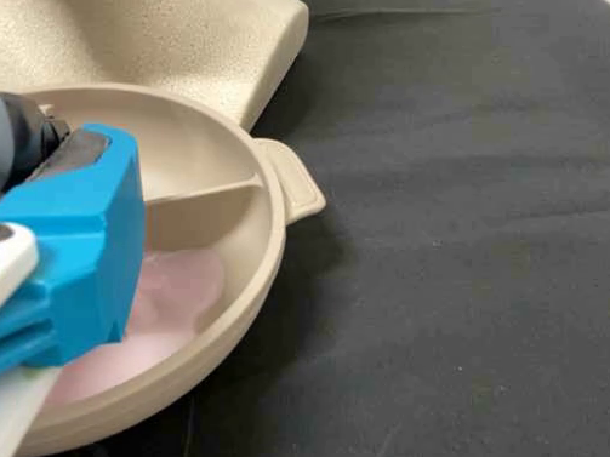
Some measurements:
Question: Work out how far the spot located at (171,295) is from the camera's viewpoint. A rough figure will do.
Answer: 0.22 m

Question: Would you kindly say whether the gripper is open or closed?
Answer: It can't be told for certain, because only part of the gripper is in view.

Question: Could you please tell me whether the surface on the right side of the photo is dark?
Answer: Yes, it is dark.

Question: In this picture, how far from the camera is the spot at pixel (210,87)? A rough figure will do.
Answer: 0.28 m

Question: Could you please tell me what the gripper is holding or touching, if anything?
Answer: Nothing can be seen in the gripper's grasp, though it's hard to tell whether it is touching the pink item in the bowl.

